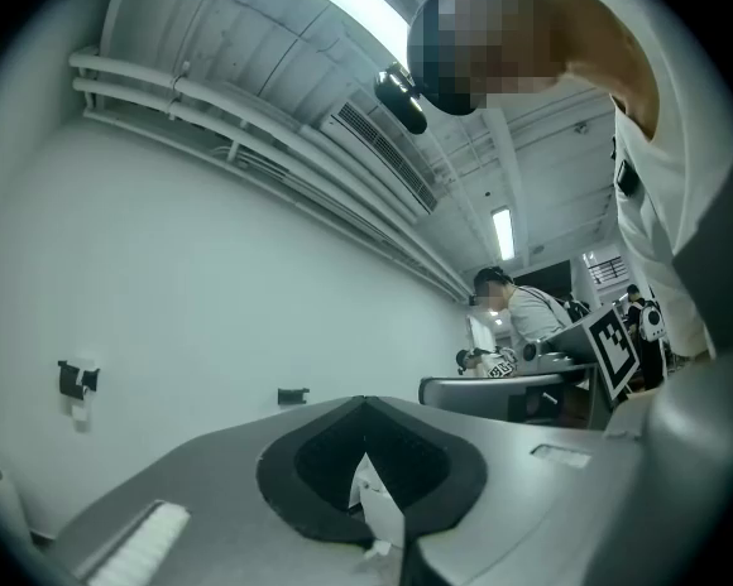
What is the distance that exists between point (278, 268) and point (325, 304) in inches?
17.03

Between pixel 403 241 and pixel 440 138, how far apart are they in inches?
40.33

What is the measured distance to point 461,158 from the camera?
1.400m

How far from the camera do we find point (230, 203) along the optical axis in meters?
1.032

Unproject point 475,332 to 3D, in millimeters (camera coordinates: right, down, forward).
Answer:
(2659, 957, 4273)

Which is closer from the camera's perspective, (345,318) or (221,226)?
(221,226)

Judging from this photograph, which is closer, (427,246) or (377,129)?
(377,129)

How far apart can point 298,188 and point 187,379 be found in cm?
148.0

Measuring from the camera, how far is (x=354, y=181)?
1.271 meters

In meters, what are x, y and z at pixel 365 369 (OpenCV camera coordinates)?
(-0.001, 0.632, 1.509)

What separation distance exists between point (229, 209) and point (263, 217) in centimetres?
24.6

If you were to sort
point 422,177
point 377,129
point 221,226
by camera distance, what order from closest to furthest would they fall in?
1. point 221,226
2. point 377,129
3. point 422,177

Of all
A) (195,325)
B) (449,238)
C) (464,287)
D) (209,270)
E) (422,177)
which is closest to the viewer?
(195,325)

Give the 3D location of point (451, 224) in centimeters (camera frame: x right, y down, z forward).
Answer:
(105.4, -84.7, 218.9)

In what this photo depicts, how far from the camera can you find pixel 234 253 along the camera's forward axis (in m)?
0.992

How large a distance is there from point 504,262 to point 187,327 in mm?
3820

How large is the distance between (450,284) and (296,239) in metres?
2.526

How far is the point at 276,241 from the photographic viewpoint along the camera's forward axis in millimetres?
1236

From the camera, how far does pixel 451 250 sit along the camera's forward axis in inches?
106.34

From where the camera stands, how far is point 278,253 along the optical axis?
1.227m

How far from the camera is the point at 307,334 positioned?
1.219m

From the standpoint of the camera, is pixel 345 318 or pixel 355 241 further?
pixel 355 241

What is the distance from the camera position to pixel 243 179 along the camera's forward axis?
1.137m
